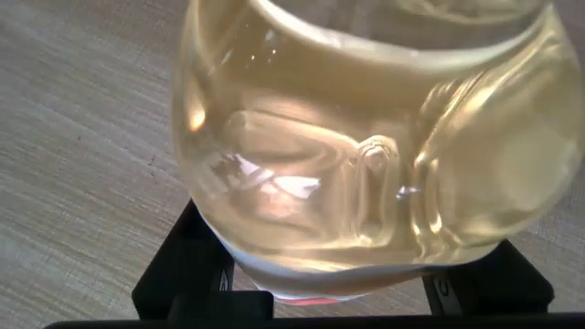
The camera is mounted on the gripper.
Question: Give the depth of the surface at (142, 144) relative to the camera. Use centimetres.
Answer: Around 17.7 cm.

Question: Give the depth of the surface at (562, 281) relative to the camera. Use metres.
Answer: Roughly 0.172 m from the viewpoint.

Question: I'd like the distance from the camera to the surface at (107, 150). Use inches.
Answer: About 6.9 in from the camera.

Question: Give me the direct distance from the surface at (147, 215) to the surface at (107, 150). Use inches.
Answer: I get 1.9 in.

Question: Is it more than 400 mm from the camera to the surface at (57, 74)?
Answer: no

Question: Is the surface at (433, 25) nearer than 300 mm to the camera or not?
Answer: yes

